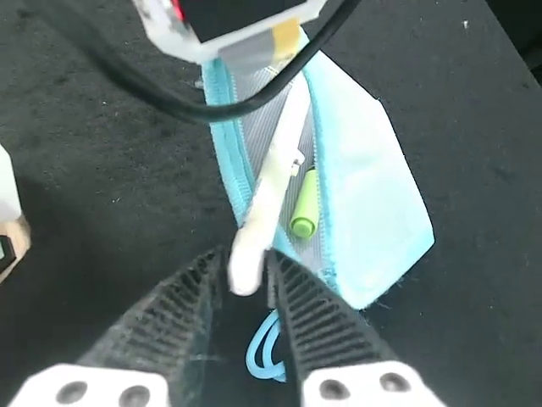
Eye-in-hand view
What's the depth to pixel (540, 225)?
34.2 cm

i need the depth for the white pen @ (272, 178)
17.4 cm

whats closer to the camera pixel (35, 89) or pixel (196, 326)
pixel (196, 326)

Compute the depth of pixel (299, 320) in camera coordinates.
9.7 cm

